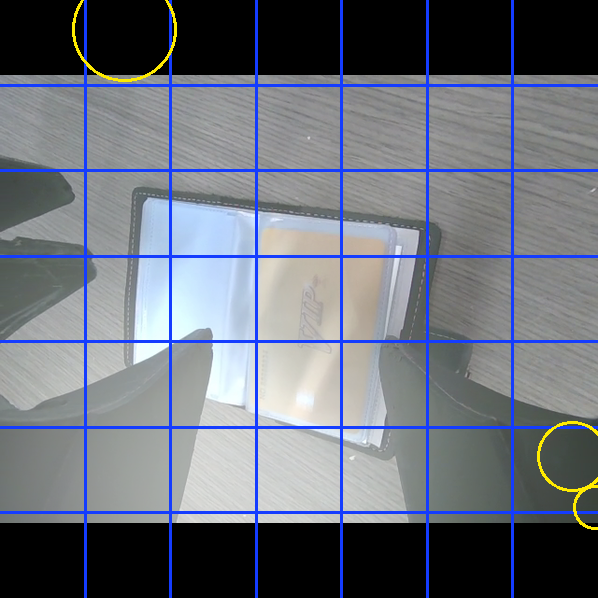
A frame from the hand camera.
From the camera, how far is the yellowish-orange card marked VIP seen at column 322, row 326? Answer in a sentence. The depth is 0.157 m.
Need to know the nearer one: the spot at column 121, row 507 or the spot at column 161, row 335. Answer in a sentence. The nearer one is the spot at column 121, row 507.
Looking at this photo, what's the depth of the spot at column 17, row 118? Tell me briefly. Looks like 0.226 m.
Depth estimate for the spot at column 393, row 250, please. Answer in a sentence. The spot at column 393, row 250 sits about 0.142 m away.
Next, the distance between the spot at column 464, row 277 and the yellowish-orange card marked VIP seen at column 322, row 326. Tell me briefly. Estimated: 0.060 m.
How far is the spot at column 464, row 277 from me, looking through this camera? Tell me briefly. Approximately 0.140 m.
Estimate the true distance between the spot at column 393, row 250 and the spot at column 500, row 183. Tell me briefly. Roughly 0.044 m.
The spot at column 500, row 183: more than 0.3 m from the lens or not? No
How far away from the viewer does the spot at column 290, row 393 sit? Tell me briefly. Approximately 0.169 m.
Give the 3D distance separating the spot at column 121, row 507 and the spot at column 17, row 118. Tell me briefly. 0.256 m or so.
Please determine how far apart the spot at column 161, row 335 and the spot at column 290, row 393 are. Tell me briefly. Straight line: 0.078 m.
